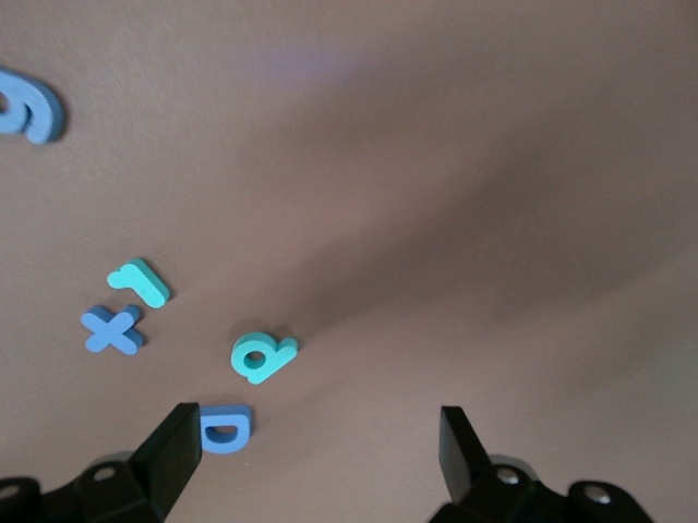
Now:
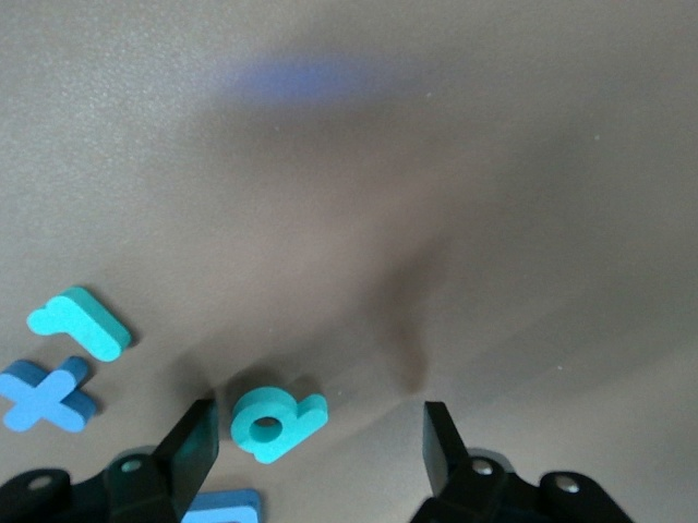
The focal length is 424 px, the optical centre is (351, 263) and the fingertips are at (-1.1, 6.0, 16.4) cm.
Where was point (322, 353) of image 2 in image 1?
[295, 309]
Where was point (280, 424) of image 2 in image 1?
[264, 356]
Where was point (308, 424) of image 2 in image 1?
[283, 357]
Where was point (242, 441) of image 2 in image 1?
[239, 368]
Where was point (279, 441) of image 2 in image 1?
[264, 368]
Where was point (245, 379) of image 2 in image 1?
[243, 325]
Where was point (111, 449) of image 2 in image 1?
[152, 369]
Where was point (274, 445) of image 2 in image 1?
[260, 371]
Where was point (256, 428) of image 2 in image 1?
[248, 359]
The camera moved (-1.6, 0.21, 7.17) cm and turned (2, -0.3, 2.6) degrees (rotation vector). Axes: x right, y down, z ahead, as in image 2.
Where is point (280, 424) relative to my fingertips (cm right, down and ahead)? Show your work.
In image 1: (264, 356)
Lens distortion: small
With the camera's turn undone = (264, 356) rotated by (-2, 0.3, -2.6) degrees = (270, 375)
Disparity in y = 375 − 424 = -49 px
Pixels from centre = 375 − 263 = 112 px
Depth = (focal length × move down − pixels from centre × move ahead) ÷ disparity = (424 × 0.21 − 112 × 7.17) ÷ (-49) = (89.04 − 803.04) ÷ (-49) = -714 ÷ (-49) = 14.6 cm
Right of the camera = (x − centre x) × depth ÷ focal length = (280 − 351) × 14.6 ÷ 424 = -2.4 cm
Down from the camera = (y − centre y) × depth ÷ focal length = (424 − 263) × 14.6 ÷ 424 = 5.5 cm
From the fingertips = (right, down, depth) − fingertips = (-2.4, 5.5, 14.6) − (-1.1, 6.0, 16.4) = (-1.3, -0.5, -1.8) cm
Between the fingers? yes
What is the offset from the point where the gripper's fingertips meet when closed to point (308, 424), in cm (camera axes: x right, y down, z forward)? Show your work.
In image 1: (283, 357)
Lens distortion: small
With the camera's turn undone = (283, 357) rotated by (-2, 0.3, -2.6) degrees = (289, 376)
Disparity in y = 376 − 424 = -48 px
Pixels from centre = 376 − 263 = 113 px
Depth = (focal length × move down − pixels from centre × move ahead) ÷ disparity = (424 × 0.21 − 113 × 7.17) ÷ (-48) = (89.04 − 810.21) ÷ (-48) = -721.17 ÷ (-48) = 15.0 cm
Right of the camera = (x − centre x) × depth ÷ focal length = (308 − 351) × 15.0 ÷ 424 = -1.5 cm
Down from the camera = (y − centre y) × depth ÷ focal length = (424 − 263) × 15.0 ÷ 424 = 5.7 cm
From the fingertips = (right, down, depth) − fingertips = (-1.5, 5.7, 15.0) − (-1.1, 6.0, 16.4) = (-0.4, -0.3, -1.4) cm
Between the fingers? yes
